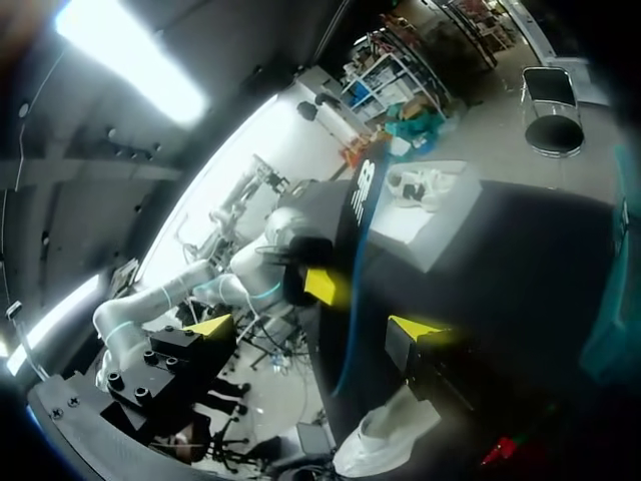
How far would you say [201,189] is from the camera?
4191 millimetres

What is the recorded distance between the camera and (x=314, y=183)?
227.1 centimetres

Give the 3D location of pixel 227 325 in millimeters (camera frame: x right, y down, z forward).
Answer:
(-45, 43, 98)

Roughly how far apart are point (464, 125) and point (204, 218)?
517.8 cm

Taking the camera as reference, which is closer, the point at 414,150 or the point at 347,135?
the point at 414,150

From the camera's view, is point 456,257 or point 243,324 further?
point 243,324

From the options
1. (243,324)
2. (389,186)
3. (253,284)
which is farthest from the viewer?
(243,324)

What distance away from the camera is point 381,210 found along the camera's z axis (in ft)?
2.49

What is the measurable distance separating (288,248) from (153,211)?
5.07 metres

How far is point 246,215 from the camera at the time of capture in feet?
14.25

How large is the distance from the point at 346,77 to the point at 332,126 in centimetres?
129.3

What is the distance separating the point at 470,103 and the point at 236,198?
12.172 feet

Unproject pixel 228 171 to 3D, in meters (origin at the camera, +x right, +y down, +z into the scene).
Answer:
(-1.892, -1.575, 4.266)

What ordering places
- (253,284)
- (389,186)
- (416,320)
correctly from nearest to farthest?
(416,320) < (253,284) < (389,186)

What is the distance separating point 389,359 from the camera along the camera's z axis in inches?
14.14

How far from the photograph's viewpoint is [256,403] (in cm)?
164.8

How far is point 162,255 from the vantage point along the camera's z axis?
3932 mm

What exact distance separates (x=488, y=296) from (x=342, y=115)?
16.494 ft

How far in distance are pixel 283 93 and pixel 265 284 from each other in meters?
5.12

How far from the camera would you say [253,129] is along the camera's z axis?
414.5 cm

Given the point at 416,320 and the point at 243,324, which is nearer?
the point at 416,320

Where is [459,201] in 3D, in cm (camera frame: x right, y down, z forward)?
(34.1, -9.6, 40.5)

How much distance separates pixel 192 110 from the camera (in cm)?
270.5
